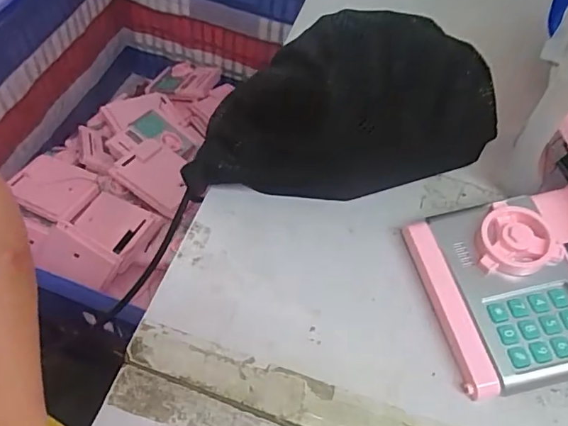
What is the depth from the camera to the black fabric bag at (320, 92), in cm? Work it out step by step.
Opposite edges: (207, 124), (497, 124)
Physical size across the line of sight ≈ 22.0 cm
Size in the image = 497 - 207 = 290 px
Focal length ≈ 500 px
Depth = focal length · physical size / size in the image = 500 · 22.0 / 290 = 37.9 cm
